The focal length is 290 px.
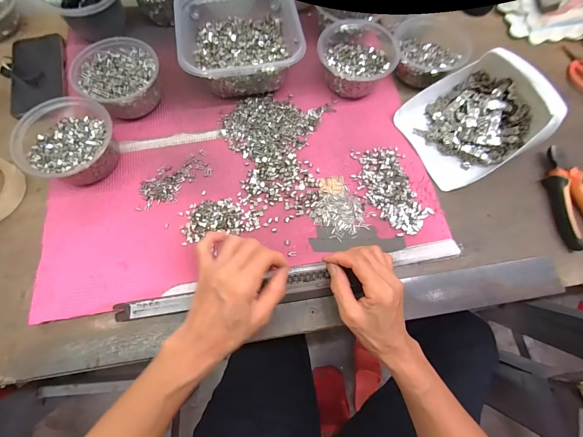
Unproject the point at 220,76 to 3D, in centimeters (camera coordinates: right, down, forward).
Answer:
(-9.9, -19.7, 40.3)

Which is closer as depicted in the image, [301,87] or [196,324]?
[196,324]

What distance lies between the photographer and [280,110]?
44.5cm

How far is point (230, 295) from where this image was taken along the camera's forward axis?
26.8 cm

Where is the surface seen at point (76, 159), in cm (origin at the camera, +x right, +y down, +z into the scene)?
(-26.9, -7.4, 36.4)

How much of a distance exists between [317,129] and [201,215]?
21.2cm

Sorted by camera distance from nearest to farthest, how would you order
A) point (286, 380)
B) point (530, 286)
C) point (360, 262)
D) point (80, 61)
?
point (360, 262)
point (530, 286)
point (80, 61)
point (286, 380)

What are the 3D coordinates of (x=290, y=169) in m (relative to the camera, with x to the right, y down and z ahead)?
(-0.002, -0.069, 0.411)

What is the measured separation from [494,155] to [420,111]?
0.403ft

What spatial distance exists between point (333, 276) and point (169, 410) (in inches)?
8.02

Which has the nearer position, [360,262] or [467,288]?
[360,262]

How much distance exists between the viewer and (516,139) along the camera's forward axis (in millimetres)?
426

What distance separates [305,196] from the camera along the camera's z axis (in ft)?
1.308

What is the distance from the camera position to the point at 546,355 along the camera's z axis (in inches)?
37.88

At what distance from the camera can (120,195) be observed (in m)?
0.396

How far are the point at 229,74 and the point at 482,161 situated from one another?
0.382 m

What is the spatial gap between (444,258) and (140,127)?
471 mm

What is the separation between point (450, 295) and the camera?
364 millimetres

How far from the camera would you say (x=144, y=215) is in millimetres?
387

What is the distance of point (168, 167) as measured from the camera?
1.342 feet

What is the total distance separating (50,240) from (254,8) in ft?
1.622

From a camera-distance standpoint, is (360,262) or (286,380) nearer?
(360,262)

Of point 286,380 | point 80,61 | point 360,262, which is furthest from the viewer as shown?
point 286,380
